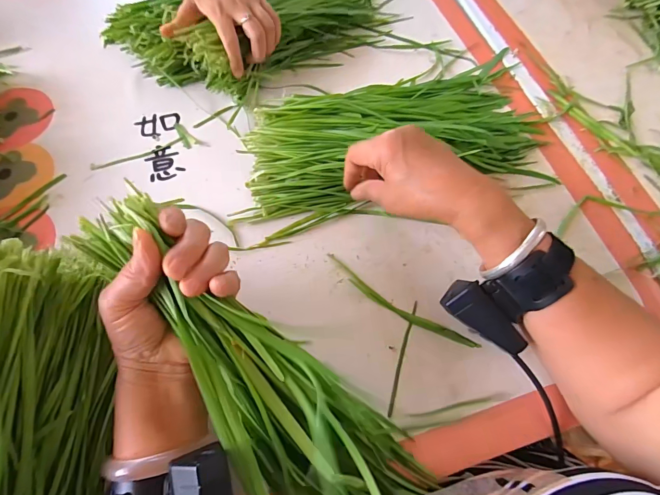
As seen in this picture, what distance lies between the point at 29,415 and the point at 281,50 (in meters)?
0.471

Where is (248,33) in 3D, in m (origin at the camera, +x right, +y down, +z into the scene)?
(-0.092, -0.241, 0.408)

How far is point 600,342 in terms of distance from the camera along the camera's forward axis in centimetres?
25.4

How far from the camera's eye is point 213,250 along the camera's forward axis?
0.254 m

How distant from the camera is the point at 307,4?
0.475 m

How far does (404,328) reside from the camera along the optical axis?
13.26 inches

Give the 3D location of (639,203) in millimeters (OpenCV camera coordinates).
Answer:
(344, -49, 401)

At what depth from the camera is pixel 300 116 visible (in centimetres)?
39.7

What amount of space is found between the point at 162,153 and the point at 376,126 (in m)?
0.247

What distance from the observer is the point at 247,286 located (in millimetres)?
347

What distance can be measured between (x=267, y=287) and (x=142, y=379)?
0.435 ft

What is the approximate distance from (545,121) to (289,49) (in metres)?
0.344

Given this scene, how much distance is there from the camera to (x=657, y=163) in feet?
1.377

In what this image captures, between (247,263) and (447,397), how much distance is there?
22.1 cm

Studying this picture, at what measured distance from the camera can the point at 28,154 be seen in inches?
16.23

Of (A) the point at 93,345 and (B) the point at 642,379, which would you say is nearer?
(B) the point at 642,379

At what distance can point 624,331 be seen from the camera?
249 mm

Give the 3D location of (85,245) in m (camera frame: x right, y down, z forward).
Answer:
(-0.166, -0.001, 0.246)

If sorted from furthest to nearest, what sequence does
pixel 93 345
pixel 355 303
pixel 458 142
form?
pixel 458 142 → pixel 355 303 → pixel 93 345

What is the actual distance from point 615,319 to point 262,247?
29.5cm

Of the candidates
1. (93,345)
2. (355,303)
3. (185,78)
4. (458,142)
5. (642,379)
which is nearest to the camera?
(642,379)

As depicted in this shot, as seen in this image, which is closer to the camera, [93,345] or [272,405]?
[272,405]

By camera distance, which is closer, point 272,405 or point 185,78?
point 272,405
